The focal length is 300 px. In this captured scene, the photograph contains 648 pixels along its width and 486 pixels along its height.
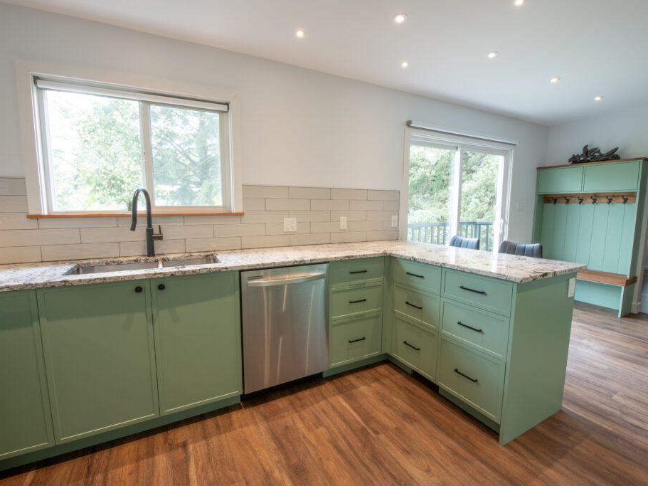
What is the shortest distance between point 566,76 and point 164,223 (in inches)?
141

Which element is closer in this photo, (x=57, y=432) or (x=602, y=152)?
(x=57, y=432)

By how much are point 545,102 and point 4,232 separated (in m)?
4.84

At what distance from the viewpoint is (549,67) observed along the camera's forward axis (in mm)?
2538

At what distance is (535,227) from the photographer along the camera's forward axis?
441 centimetres

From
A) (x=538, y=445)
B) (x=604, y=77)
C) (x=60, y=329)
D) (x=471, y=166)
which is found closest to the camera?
(x=60, y=329)

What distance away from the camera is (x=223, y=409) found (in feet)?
6.15

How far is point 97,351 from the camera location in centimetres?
146

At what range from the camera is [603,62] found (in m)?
2.44

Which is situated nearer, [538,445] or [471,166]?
[538,445]

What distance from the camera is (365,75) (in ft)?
8.67

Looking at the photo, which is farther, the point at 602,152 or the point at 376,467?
the point at 602,152

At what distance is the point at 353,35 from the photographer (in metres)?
2.01

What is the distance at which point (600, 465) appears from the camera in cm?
153

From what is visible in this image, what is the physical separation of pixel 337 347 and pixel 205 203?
1465 mm

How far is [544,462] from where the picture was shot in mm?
1537

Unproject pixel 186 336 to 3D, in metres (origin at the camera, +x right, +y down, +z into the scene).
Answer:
(-0.77, 0.53, 1.65)

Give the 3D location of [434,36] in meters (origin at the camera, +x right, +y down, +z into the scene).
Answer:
(0.74, -1.38, 2.03)

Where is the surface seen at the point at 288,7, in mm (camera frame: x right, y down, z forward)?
(-206, -1349, 1711)

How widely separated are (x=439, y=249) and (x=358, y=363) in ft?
3.68

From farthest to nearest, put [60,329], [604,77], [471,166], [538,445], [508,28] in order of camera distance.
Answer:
[471,166]
[604,77]
[508,28]
[538,445]
[60,329]

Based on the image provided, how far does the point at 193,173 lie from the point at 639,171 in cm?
459

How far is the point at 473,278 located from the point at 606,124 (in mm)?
3797
